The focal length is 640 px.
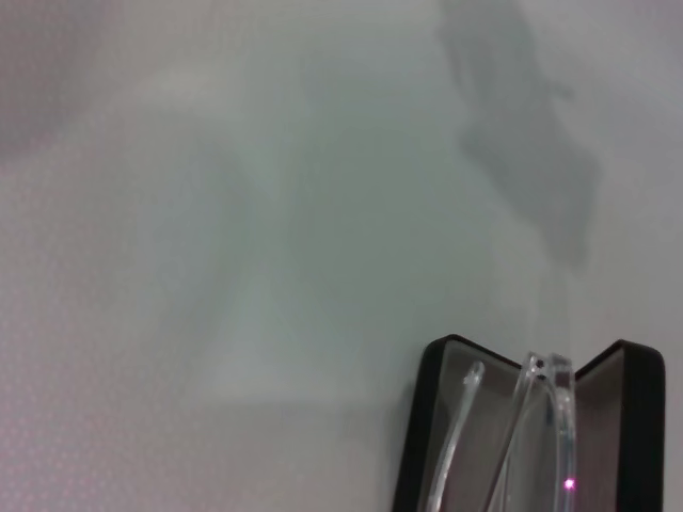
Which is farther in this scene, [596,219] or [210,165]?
[596,219]

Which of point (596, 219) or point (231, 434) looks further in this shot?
point (596, 219)

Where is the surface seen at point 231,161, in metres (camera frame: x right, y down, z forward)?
(-0.047, -0.038, 0.256)

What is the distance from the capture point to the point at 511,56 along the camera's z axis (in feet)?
1.191

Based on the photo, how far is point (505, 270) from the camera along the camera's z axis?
0.308 m

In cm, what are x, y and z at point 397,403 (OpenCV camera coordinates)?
(1.9, 5.9, 25.9)

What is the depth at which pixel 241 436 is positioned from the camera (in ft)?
0.739

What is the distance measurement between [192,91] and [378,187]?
0.088 m

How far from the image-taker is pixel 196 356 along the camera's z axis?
0.227m

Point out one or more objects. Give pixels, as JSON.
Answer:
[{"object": "case", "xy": [418, 449]}, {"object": "glasses", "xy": [539, 428]}]

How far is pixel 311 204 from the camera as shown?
26.8 cm

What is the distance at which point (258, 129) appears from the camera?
0.876ft

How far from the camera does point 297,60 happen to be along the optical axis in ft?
0.943

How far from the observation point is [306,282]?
0.837ft

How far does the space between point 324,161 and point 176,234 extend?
0.074m

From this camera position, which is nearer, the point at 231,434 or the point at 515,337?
the point at 231,434

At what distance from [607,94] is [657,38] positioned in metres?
0.090

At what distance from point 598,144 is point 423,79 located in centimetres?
11.7
